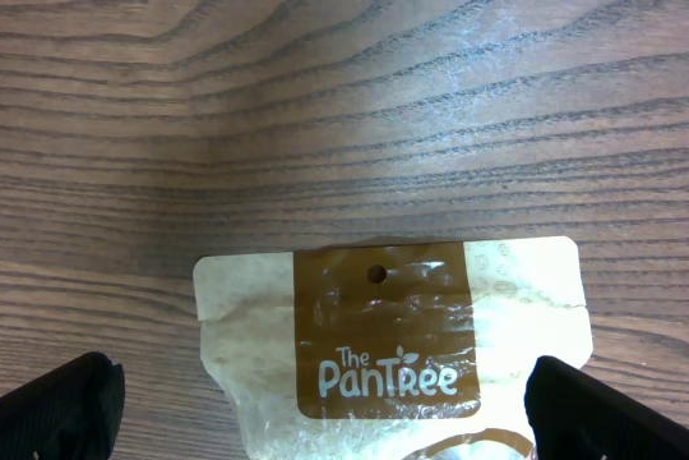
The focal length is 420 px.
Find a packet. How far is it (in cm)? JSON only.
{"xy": [375, 344], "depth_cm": 16.1}
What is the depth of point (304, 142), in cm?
16.2
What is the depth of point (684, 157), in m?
0.151
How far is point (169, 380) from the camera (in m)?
0.198
